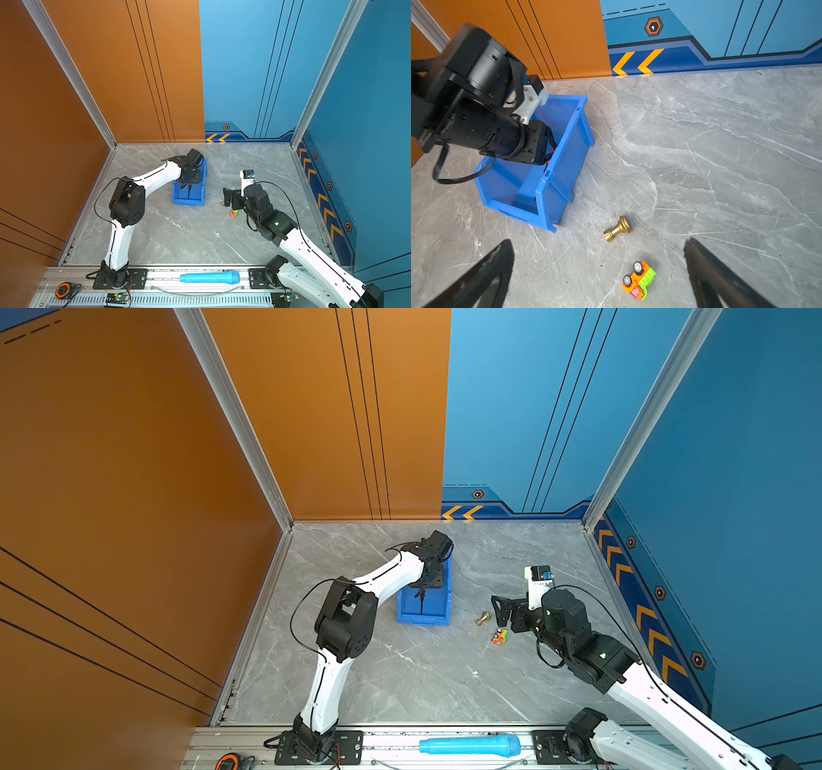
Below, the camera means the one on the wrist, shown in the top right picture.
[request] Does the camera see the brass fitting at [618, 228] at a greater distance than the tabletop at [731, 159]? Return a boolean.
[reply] False
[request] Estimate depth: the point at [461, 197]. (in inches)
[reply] Around 15.9 in
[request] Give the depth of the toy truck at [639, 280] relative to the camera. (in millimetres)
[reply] Around 254 mm
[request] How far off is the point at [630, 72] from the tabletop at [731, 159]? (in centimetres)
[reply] Around 39.2 cm
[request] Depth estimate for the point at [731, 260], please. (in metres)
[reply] Around 0.276 m
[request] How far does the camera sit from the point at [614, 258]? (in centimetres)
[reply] Around 29.5 cm
